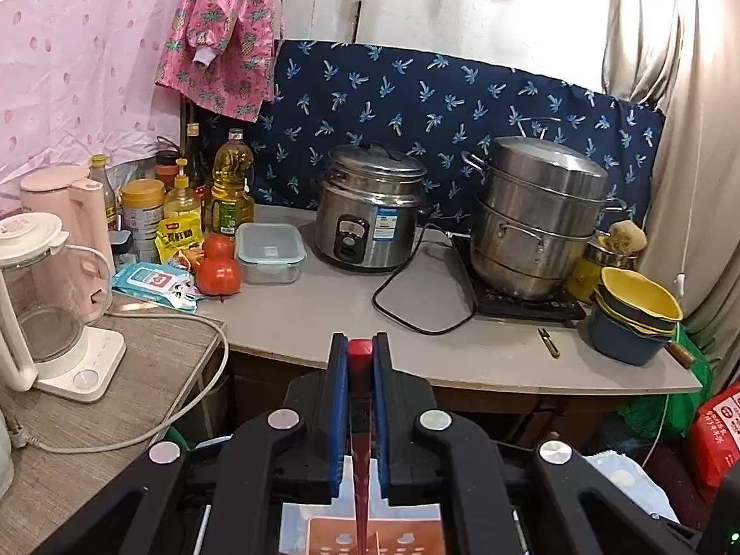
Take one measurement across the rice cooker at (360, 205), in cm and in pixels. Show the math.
True size ≈ 22.5 cm
Edges: (321, 199), (419, 214)
Apparent size = √((419 − 321)² + (214 − 199)²) = 99 px
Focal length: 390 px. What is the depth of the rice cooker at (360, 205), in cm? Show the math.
Depth = focal length × true size / apparent size = 390 × 22.5 / 99 = 88.6 cm
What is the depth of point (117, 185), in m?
0.812
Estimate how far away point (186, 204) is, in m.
0.759
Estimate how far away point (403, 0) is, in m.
0.977
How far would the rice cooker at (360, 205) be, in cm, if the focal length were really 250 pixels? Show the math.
Depth = focal length × true size / apparent size = 250 × 22.5 / 99 = 56.8 cm
